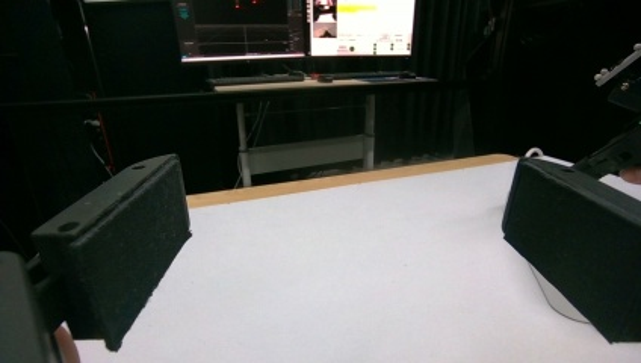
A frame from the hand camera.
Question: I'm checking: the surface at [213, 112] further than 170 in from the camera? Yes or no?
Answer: No.

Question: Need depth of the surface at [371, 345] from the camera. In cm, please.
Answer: 22.9 cm.

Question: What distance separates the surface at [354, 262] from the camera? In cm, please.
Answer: 32.1 cm.

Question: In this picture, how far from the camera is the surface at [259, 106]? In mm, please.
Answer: 2006 mm.

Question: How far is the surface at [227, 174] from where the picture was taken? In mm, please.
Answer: 1996 mm.

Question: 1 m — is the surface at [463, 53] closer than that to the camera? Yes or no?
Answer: No.

